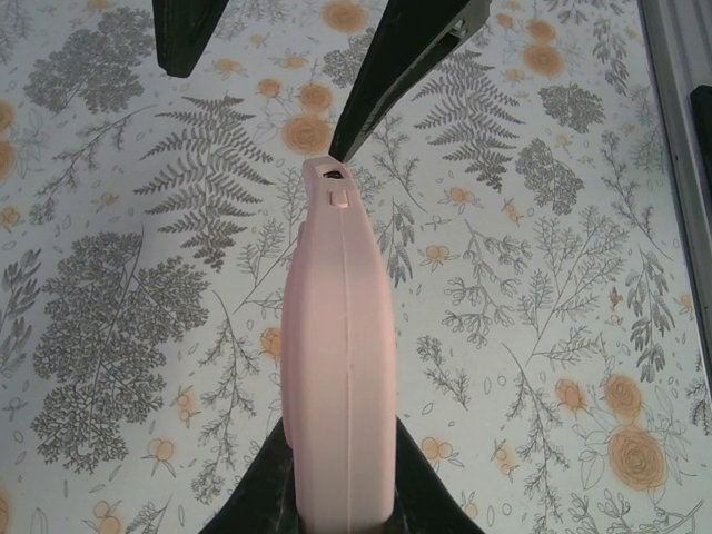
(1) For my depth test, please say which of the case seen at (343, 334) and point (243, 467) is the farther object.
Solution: point (243, 467)
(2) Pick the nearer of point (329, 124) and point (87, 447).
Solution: point (87, 447)
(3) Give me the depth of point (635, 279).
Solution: 38.4 cm
